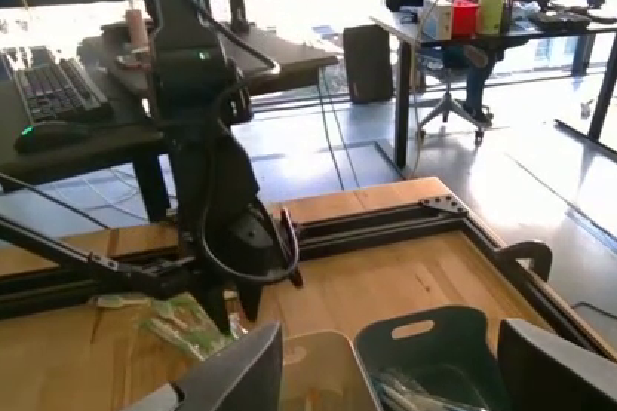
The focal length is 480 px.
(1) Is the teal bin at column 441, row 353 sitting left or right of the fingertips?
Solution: right
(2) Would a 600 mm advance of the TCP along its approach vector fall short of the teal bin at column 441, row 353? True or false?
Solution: false
